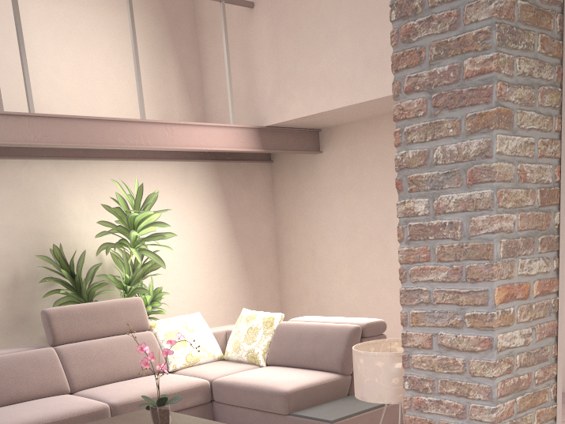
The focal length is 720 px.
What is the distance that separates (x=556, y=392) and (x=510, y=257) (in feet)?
2.00

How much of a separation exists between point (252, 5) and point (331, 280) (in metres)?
2.43

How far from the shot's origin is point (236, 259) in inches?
285

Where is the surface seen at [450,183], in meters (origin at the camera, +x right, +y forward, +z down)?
(0.55, 2.46, -0.09)

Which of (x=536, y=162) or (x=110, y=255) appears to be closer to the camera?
(x=536, y=162)

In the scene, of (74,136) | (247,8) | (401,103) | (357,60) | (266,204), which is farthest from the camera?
(266,204)

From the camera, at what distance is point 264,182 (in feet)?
24.8

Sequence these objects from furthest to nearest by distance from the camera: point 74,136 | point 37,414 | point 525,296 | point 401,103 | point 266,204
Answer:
1. point 266,204
2. point 74,136
3. point 37,414
4. point 401,103
5. point 525,296

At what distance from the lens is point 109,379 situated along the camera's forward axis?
494cm

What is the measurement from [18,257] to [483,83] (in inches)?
173

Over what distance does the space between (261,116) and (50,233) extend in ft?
6.77

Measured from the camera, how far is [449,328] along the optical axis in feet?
8.08

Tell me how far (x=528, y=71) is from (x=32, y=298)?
14.7 ft

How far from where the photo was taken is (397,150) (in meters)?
2.63

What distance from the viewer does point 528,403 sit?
2449 mm

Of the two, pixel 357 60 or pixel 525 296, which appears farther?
pixel 357 60

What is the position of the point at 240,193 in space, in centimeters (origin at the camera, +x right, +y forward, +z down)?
(-41, 734, -16)

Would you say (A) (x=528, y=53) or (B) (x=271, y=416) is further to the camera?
(B) (x=271, y=416)

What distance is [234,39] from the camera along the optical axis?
690 cm

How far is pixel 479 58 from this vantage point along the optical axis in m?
2.39

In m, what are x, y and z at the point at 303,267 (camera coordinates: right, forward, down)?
(0.21, 7.32, 0.54)

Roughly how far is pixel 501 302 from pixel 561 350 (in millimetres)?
457

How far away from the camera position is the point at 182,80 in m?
7.12
